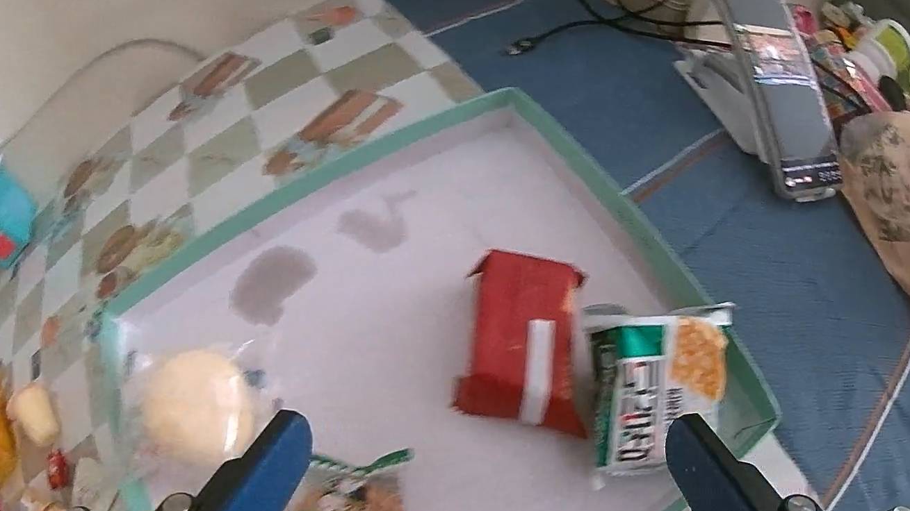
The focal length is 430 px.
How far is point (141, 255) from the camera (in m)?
0.236
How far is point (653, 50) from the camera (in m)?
0.300
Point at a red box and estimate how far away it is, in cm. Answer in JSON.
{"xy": [521, 364], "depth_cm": 16.5}
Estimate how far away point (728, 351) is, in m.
0.169
